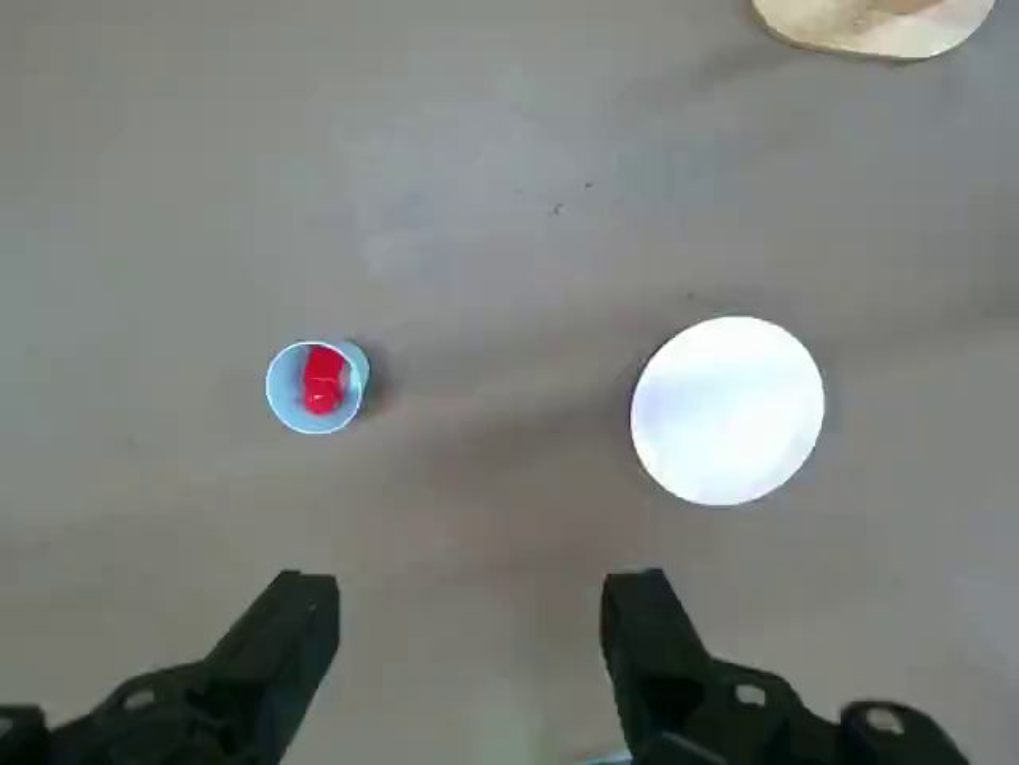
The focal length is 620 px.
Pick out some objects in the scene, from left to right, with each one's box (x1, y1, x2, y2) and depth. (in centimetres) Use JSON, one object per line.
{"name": "light blue cup", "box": [266, 341, 369, 435], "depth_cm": 51.2}
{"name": "red object", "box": [303, 346, 344, 416], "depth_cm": 52.7}
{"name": "white round lid", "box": [631, 317, 825, 507], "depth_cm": 59.0}

